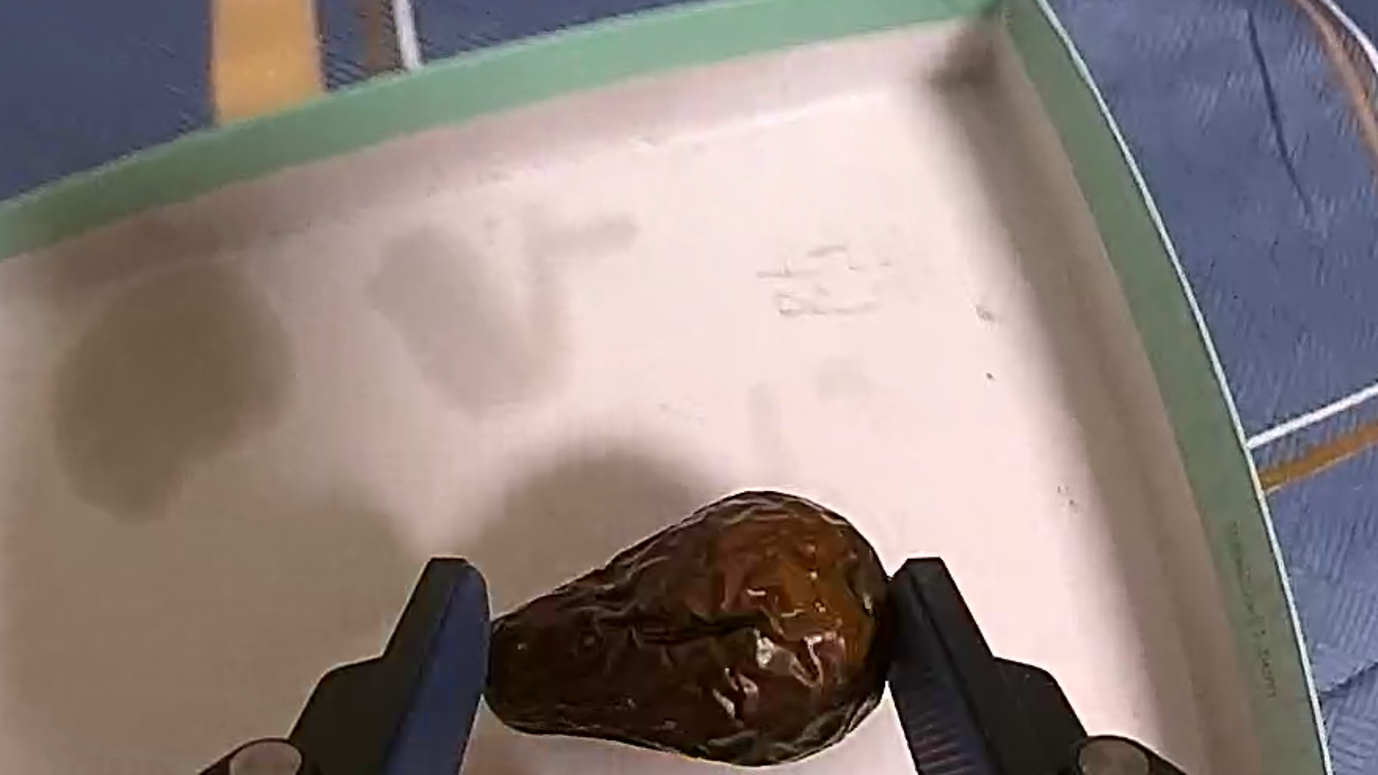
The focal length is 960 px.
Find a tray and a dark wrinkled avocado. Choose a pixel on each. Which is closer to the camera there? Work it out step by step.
Tray: pixel (135, 443), depth ≈ 16.3 cm
Dark wrinkled avocado: pixel (738, 640), depth ≈ 9.8 cm
Comparison: 9.8 < 16.3
Closer to the camera: dark wrinkled avocado
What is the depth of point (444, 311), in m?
0.167
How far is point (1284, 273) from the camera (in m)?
0.154
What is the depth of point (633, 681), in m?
0.102
